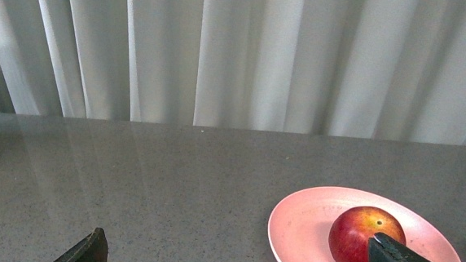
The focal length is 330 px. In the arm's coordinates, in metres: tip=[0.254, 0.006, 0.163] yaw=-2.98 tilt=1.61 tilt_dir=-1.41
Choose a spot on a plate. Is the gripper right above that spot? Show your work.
Plate: pixel (303, 242)
Where the gripper would land: below the image
Offset right in the image ~ 0.128 m
Offset up in the image ~ 0.258 m
Image right, in the arm's axes = (cos(yaw), sin(yaw)) = (cos(-2.98), sin(-2.98)) = (-0.987, -0.161)
Image up, in the arm's axes = (-sin(yaw), cos(yaw)) = (0.161, -0.987)
Move = offset right * image right + offset up * image up = 0.128 * (-0.987, -0.161) + 0.258 * (0.161, -0.987) = (-0.085, -0.275) m
New position = tip + move = (0.254, 0.006) + (-0.085, -0.275) = (0.169, -0.269) m
Length of the move = sqrt((-0.085)**2 + (-0.275)**2) = 0.288 m
Lined up (within 0.02 m)? 0.288 >= 0.02, so no
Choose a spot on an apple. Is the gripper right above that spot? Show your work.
Apple: pixel (358, 236)
Where the gripper would land: below the image
Offset right in the image ~ 0.166 m
Offset up in the image ~ 0.204 m
Image right, in the arm's axes = (cos(yaw), sin(yaw)) = (cos(-2.98), sin(-2.98)) = (-0.987, -0.161)
Image up, in the arm's axes = (-sin(yaw), cos(yaw)) = (0.161, -0.987)
Move = offset right * image right + offset up * image up = 0.166 * (-0.987, -0.161) + 0.204 * (0.161, -0.987) = (-0.131, -0.228) m
New position = tip + move = (0.254, 0.006) + (-0.131, -0.228) = (0.123, -0.222) m
Length of the move = sqrt((-0.131)**2 + (-0.228)**2) = 0.263 m
Lined up (within 0.02 m)? 0.263 >= 0.02, so no
